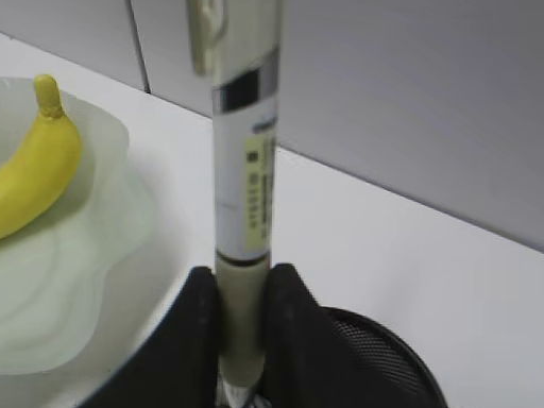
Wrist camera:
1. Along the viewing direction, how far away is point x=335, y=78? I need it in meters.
0.304
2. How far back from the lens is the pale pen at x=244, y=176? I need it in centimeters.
9.1
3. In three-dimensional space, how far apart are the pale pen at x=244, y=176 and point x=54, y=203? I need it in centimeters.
26.9
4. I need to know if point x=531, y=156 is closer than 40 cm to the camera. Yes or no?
Yes.
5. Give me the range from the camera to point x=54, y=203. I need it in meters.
0.325
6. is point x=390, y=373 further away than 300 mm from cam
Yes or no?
No.
